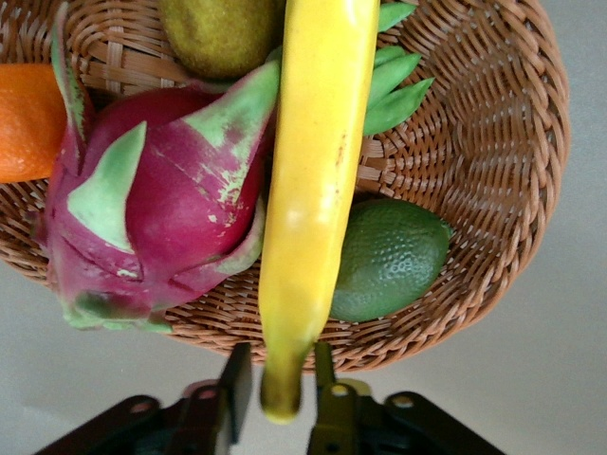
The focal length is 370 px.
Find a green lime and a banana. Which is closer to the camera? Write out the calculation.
Green lime: pixel (395, 248), depth ≈ 18.8 cm
Banana: pixel (329, 35), depth ≈ 14.0 cm
Depths: 14.0 < 18.8
Closer: banana
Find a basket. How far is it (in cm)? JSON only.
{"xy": [479, 156], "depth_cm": 20.6}
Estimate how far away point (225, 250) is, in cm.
17.0
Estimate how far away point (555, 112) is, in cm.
15.8
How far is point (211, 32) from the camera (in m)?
0.158
